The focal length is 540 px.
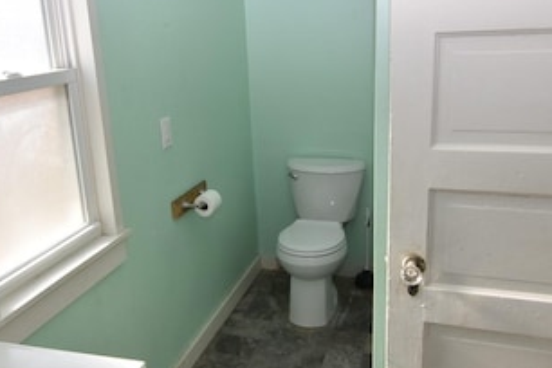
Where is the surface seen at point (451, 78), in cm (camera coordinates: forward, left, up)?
(115, -37, 23)

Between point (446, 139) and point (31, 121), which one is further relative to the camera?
point (31, 121)

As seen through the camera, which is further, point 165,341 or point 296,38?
point 296,38

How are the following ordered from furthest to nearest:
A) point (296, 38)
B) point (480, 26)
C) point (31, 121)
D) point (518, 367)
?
point (296, 38) → point (31, 121) → point (518, 367) → point (480, 26)

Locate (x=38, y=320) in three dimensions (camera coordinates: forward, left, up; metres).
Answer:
(1.45, 0.64, -0.37)

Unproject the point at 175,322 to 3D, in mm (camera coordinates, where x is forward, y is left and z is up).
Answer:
(2231, 416, -570)

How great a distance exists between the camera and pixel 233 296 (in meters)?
2.84

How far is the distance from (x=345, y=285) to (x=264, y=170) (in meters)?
0.79

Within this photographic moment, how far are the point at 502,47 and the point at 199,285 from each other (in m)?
1.74

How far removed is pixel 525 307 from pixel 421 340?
0.83 feet

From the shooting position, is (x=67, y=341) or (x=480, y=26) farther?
(x=67, y=341)

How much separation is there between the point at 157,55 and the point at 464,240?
130 cm

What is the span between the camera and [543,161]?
114 centimetres

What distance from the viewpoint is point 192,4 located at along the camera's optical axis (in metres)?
2.24

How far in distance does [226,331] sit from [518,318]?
1.67 meters

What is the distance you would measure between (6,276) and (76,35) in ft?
2.40

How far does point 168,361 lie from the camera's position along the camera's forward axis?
2.18 m

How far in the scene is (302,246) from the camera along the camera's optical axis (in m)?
2.52

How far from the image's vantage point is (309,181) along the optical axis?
2.82m

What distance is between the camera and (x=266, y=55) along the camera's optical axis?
2.86 meters

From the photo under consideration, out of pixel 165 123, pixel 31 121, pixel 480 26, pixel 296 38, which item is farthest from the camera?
pixel 296 38

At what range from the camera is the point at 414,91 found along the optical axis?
117cm

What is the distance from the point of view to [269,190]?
3105mm
